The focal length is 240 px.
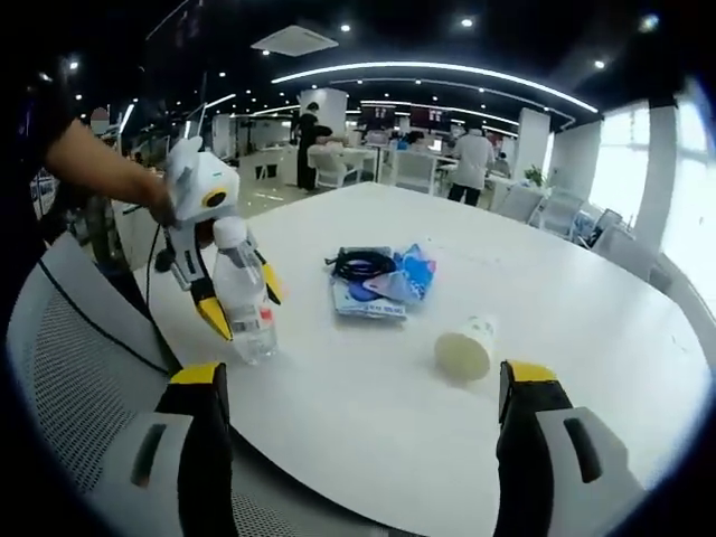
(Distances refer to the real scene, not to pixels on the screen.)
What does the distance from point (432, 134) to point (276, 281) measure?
10.788 feet

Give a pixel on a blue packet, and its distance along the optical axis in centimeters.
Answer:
[386,284], 38.0 centimeters

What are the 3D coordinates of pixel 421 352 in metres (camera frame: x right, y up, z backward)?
(0.080, -0.120, -0.297)

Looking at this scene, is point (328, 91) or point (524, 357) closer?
point (524, 357)

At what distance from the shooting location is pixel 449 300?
40.3 centimetres

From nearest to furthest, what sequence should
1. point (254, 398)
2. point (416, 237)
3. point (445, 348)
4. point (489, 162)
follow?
1. point (254, 398)
2. point (445, 348)
3. point (416, 237)
4. point (489, 162)

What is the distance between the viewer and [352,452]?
175mm

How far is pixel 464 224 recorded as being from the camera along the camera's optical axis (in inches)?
30.59

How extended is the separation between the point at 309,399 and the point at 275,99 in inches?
279.32

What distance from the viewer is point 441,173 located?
8.081 ft

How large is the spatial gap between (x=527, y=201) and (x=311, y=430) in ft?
5.914

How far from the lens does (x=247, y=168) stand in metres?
4.947

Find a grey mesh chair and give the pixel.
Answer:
[79, 369]

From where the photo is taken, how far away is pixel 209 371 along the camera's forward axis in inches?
3.29

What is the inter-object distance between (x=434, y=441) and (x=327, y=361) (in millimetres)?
161

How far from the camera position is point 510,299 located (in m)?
0.413

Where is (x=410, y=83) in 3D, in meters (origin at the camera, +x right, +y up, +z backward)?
(1.213, 4.556, -4.587)

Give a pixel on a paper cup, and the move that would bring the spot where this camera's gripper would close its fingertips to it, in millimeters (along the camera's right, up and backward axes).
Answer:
(467, 348), offset (111, -42, -115)

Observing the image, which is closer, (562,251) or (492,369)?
(492,369)

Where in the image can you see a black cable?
(364,265)

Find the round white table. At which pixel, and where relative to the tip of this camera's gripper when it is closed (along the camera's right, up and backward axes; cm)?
(558,291), offset (48.9, -1.4, -31.6)

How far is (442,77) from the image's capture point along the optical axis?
3.795 m
